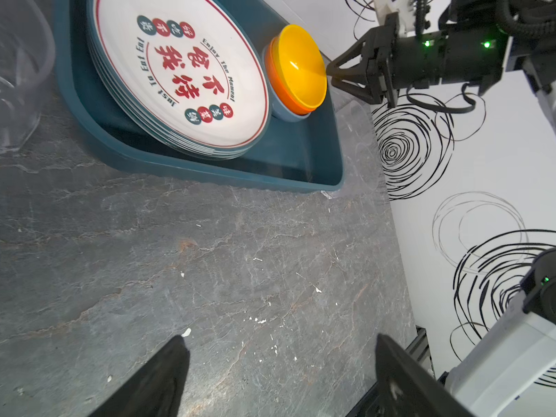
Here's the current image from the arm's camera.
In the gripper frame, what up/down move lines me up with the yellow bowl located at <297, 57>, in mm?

up 128 millimetres

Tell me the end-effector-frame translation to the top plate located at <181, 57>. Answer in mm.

left 111 millimetres, up 116 millimetres, forward 251 millimetres

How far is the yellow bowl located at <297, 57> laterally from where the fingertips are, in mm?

right 29 millimetres

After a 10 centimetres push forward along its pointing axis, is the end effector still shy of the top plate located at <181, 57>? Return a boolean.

true

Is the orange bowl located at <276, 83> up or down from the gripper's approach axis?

up

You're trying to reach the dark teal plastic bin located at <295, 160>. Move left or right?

right

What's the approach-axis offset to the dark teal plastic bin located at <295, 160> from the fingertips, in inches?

13.6 inches

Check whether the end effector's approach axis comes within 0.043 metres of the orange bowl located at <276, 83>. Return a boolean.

false

